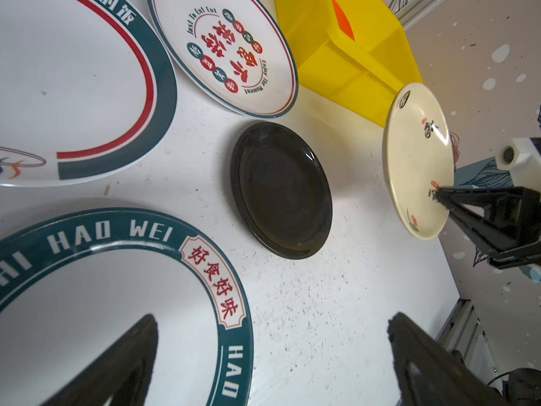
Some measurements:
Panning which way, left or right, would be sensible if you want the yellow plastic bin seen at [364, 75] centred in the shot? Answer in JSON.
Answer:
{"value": "right"}
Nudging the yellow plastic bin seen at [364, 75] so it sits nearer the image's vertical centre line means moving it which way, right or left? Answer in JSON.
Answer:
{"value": "left"}
